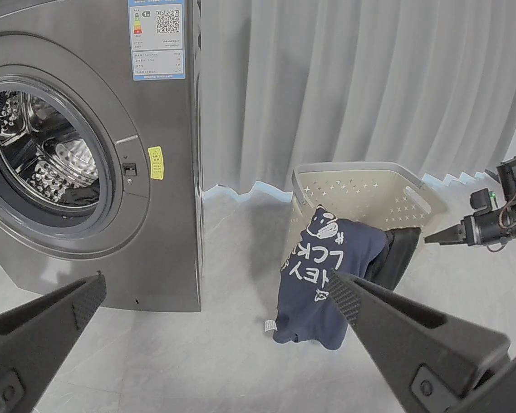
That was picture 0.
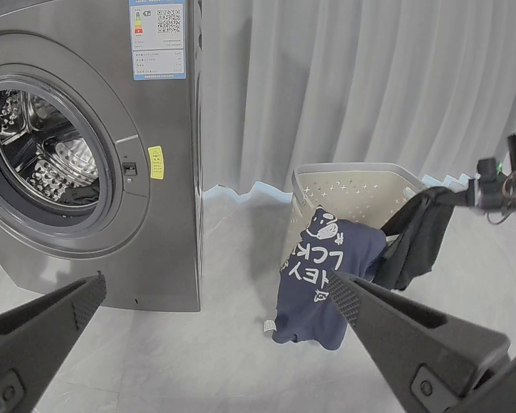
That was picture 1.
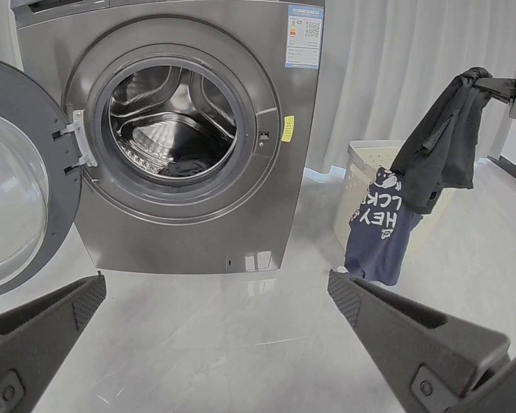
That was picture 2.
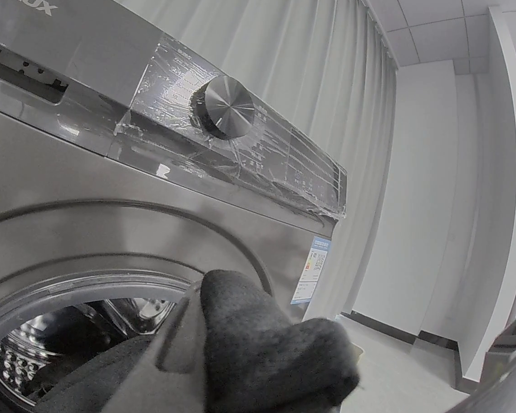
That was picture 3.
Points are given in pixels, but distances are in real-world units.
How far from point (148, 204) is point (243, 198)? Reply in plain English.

That's roughly 0.100 m.

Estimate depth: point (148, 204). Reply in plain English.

0.180 m from the camera.

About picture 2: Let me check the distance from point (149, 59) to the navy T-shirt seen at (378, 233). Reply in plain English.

The distance is about 0.679 m.

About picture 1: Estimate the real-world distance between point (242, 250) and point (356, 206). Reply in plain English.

0.408 m

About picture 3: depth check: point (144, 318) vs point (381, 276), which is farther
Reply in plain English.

That would be point (381, 276).

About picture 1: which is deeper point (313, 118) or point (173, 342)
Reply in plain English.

Point (313, 118) sits farther back.

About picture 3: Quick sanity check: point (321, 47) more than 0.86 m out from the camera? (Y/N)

Y.

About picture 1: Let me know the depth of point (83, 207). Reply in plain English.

About 0.430 m.

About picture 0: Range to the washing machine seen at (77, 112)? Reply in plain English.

0.247 m.

